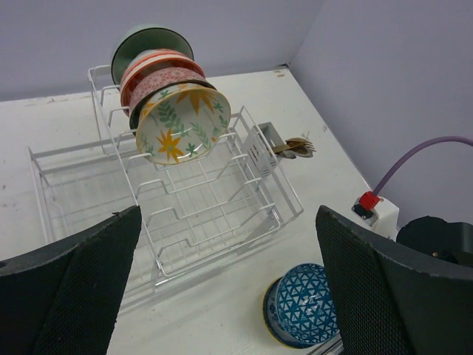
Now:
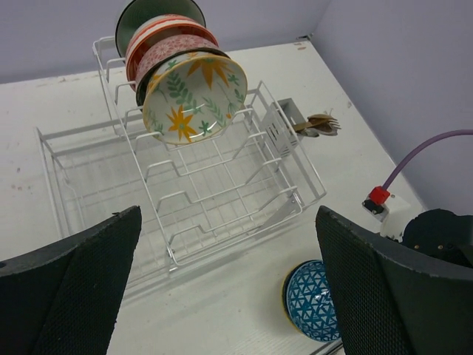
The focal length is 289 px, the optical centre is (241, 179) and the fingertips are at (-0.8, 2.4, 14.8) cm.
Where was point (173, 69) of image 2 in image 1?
[166, 99]
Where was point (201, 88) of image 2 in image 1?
[188, 113]
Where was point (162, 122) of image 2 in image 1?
[153, 144]
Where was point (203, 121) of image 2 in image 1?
[190, 143]
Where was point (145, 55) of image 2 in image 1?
[140, 84]
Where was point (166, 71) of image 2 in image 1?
[159, 100]
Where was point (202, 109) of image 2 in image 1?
[189, 133]
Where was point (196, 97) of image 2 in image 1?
[184, 122]
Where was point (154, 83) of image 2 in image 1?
[148, 111]
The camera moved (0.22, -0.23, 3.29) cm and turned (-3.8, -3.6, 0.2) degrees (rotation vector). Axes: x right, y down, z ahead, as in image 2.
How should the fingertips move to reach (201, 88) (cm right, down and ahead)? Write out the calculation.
Match in image 1: (188, 113)
Lens distortion: small
With the camera's turn undone = (188, 113) rotated by (3.8, 3.6, -0.2) degrees = (206, 93)
Parallax in x = 206 - 201 = 5 px, too small to triangulate
Depth by eye ≈ 35.6 cm
Right of the camera = (x - centre x) · depth / focal length = (201 - 241) · 35.6 / 289 = -4.9 cm
Down from the camera = (y - centre y) · depth / focal length = (88 - 179) · 35.6 / 289 = -11.2 cm
Offset = (right, down, depth) - fingertips = (-4.9, -11.2, 35.6) - (-0.8, 2.4, 14.8) = (-4.1, -13.6, 20.8) cm
Between the fingers? no
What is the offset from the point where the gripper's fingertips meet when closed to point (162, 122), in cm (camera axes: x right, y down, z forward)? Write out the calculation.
Match in image 1: (153, 144)
Lens distortion: small, but there's too little parallax to triangulate reliably
Depth by eye ≈ 33.6 cm
Right of the camera = (x - centre x) · depth / focal length = (162 - 241) · 33.6 / 289 = -9.2 cm
Down from the camera = (y - centre y) · depth / focal length = (122 - 179) · 33.6 / 289 = -6.6 cm
Offset = (right, down, depth) - fingertips = (-9.2, -6.6, 33.6) - (-0.8, 2.4, 14.8) = (-8.4, -9.0, 18.8) cm
Between the fingers? no
